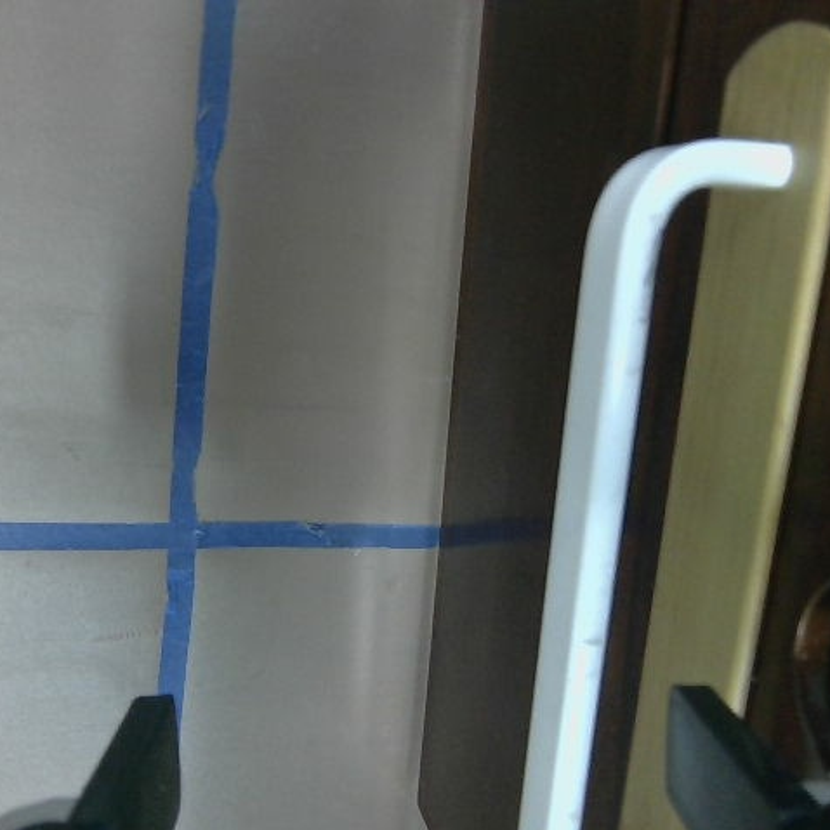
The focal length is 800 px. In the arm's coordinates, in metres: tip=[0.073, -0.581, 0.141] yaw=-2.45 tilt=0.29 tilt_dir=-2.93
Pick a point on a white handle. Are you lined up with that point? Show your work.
White handle: at (601, 434)
Going straight down, the gripper lands at: (283, 482)
Error right in the picture ≈ 0.033 m
Error up in the picture ≈ 0.056 m
Picture right, in the arm's axes = (cos(yaw), sin(yaw)) = (cos(-2.45), sin(-2.45)) = (-0.770, -0.638)
Picture up, in the arm's axes = (-sin(yaw), cos(yaw)) = (0.638, -0.770)
Move = error right × picture right + error up × picture up = 0.033 × (-0.770, -0.638) + 0.056 × (0.638, -0.770) = (0.010, -0.064) m
Goal = tip + move = (0.073, -0.581) + (0.010, -0.064) = (0.083, -0.645) m
Distance to move = √(0.010² + (-0.064)²) = 0.065 m
Lined up (within 0.02 m)? 0.065 ≥ 0.02, so no
